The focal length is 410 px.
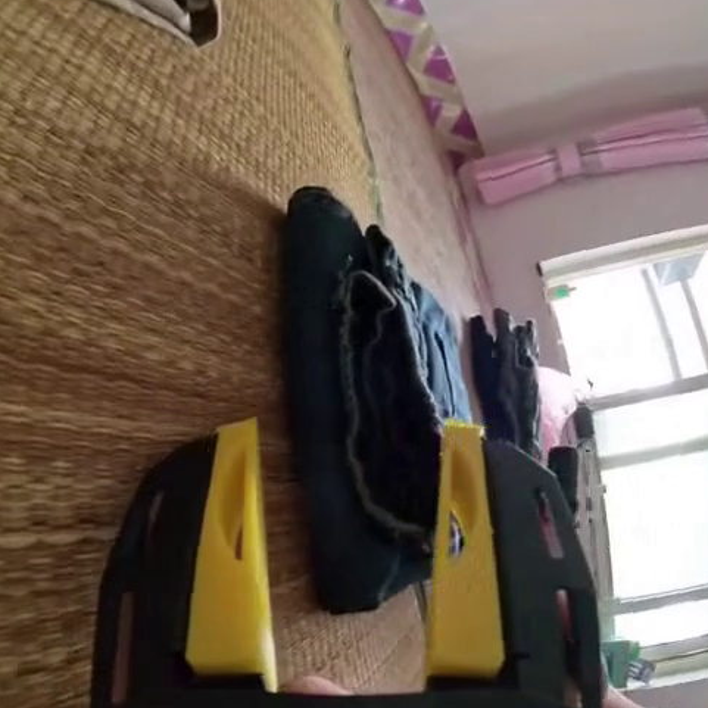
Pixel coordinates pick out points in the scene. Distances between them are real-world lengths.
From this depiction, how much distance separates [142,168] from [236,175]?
0.248 feet

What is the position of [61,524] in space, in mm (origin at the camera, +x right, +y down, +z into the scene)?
(-86, 47, 96)

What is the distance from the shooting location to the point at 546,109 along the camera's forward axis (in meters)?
1.930

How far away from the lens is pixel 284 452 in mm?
210

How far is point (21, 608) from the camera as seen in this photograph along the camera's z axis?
7.5cm

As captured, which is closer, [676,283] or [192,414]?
[192,414]

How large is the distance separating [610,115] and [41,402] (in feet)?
8.934

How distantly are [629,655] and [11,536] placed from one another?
2.165 m

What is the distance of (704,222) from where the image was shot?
1639 mm

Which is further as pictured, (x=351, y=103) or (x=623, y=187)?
(x=623, y=187)

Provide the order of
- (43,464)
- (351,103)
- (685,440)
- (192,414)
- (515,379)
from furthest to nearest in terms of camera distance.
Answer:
(685,440) → (515,379) → (351,103) → (192,414) → (43,464)

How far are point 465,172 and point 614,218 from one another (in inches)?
33.92

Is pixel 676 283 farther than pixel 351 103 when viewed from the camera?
Yes

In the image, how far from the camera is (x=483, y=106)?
195.2cm

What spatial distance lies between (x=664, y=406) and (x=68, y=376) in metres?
2.239

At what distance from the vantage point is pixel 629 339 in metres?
1.838

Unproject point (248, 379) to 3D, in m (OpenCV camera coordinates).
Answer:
(-0.052, 0.012, 0.199)

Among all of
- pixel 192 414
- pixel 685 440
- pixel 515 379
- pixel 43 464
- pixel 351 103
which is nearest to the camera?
pixel 43 464

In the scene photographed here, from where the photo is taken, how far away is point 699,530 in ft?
4.707

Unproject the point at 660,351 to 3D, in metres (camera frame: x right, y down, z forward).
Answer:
(1.527, -0.064, 1.754)

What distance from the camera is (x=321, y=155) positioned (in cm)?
37.1

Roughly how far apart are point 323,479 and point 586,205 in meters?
2.308

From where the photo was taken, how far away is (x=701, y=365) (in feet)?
5.356
